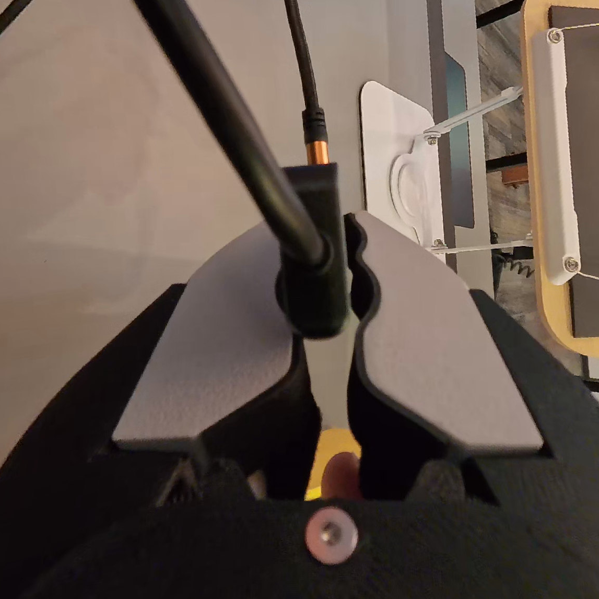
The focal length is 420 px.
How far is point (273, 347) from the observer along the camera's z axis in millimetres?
81

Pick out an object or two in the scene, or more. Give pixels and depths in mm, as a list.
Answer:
- copper plug (317, 151): 122 mm
- white stand (402, 168): 451 mm
- black hub (316, 233): 63 mm

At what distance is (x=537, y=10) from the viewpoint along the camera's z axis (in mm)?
325

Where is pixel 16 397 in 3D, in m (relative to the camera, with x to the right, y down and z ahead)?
(-0.133, 0.044, 0.221)

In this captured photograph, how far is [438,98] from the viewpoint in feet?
1.773

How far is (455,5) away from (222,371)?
2.427 ft

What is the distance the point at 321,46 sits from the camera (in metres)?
0.369

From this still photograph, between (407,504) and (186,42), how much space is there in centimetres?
6.5

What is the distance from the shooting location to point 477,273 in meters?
0.619

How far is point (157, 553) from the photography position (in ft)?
0.174

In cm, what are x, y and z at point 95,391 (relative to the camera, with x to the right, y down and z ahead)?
(-3.3, 1.4, 7.5)

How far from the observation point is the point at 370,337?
8.2 centimetres

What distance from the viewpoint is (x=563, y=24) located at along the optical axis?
0.321m
